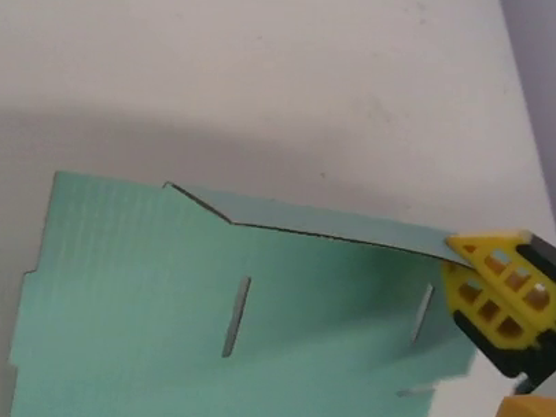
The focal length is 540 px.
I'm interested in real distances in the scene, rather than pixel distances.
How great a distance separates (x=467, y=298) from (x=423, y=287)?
25 millimetres

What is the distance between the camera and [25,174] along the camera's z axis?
0.20m

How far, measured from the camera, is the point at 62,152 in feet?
0.71

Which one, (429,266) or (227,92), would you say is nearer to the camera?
(429,266)

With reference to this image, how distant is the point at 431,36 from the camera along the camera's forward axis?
1.724 ft

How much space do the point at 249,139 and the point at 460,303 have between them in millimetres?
139

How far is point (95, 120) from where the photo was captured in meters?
0.23

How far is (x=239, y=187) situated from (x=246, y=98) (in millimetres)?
55

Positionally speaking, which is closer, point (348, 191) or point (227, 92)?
point (227, 92)

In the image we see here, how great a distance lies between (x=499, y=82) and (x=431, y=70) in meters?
0.17

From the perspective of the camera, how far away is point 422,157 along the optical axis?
0.46m

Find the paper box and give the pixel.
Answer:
(231, 349)

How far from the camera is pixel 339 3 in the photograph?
0.41 meters

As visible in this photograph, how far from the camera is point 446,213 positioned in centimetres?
47.2

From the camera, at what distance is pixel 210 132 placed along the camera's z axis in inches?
11.18

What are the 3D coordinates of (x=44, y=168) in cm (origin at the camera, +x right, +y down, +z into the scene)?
(-9.4, -1.6, 20.9)

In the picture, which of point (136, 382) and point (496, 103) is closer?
point (136, 382)

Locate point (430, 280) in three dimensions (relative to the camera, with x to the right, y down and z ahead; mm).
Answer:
(72, 35, 267)
